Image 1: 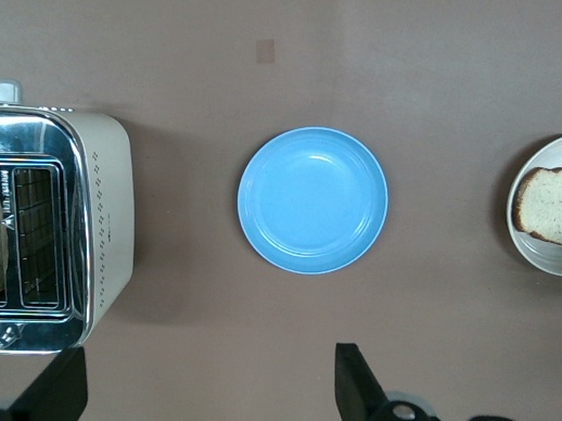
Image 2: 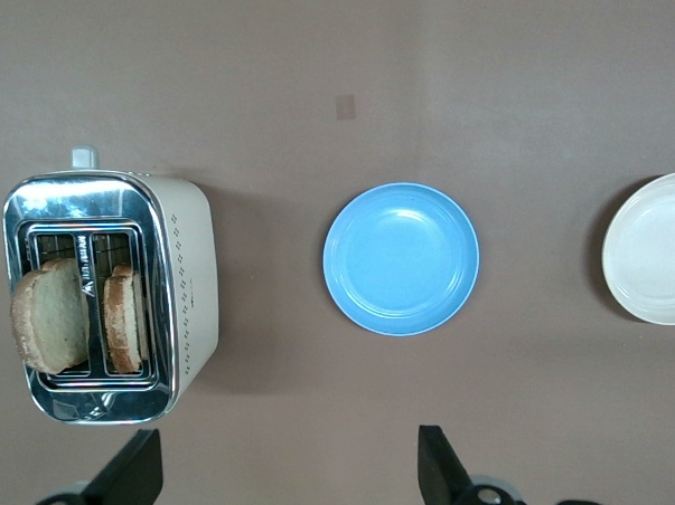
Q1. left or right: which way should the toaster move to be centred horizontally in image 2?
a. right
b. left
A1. a

